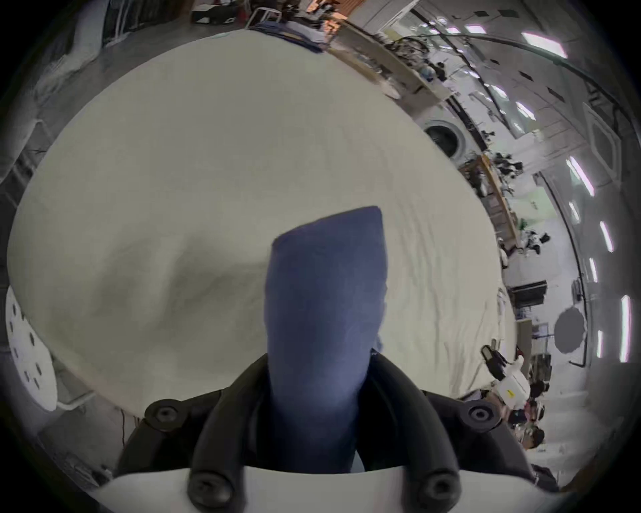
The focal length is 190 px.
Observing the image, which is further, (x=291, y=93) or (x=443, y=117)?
(x=443, y=117)

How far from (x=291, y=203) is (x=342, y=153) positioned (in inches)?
6.20

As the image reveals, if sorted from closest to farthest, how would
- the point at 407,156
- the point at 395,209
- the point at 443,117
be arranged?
1. the point at 395,209
2. the point at 407,156
3. the point at 443,117

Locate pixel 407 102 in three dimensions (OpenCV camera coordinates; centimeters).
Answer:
(70.3, -125.7, 110.4)

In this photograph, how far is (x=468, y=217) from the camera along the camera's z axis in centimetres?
69.4

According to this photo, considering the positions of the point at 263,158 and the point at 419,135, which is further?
the point at 419,135

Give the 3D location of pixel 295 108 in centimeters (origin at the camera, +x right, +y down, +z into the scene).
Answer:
(-4.6, -27.5, 27.9)

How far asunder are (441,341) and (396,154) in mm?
486

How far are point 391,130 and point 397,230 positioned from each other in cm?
37.1

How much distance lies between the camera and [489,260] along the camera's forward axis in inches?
30.63

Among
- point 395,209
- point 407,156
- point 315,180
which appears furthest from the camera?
point 407,156

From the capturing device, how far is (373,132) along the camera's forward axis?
1.309ft

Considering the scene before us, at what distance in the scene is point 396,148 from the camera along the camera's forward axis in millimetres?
444

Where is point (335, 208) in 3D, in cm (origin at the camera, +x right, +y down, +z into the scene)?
(2.0, -6.9, 26.7)

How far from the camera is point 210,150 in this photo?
0.191m

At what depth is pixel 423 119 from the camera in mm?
1036

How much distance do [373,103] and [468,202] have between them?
712mm

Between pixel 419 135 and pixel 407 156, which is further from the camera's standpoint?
pixel 419 135

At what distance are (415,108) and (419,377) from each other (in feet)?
5.431

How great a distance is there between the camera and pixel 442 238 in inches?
17.95

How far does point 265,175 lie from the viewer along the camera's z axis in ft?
0.732

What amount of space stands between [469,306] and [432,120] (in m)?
1.325

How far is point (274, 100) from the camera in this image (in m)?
0.258
